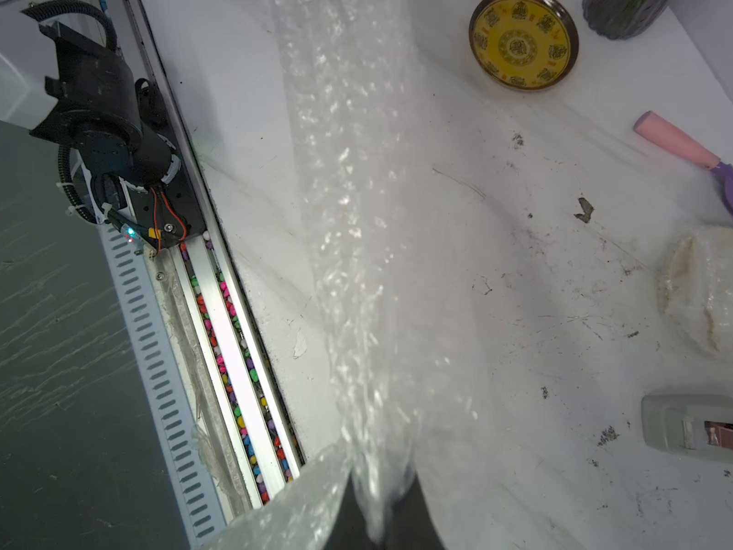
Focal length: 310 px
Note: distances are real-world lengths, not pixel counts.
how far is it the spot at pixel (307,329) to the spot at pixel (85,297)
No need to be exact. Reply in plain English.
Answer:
distance from the spot at pixel (307,329) to the spot at pixel (85,297) is roughly 265 mm
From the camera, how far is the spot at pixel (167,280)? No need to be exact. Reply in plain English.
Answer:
The range from the camera to the spot at pixel (167,280) is 383 mm.
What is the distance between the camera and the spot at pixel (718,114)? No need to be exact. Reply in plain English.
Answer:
The z-distance from the camera to the spot at pixel (718,114) is 424 mm.
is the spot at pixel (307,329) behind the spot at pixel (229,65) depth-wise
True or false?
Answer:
false
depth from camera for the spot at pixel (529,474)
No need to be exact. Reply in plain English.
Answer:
The z-distance from the camera to the spot at pixel (529,474) is 344 mm.
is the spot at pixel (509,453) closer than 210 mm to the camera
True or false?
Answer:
false
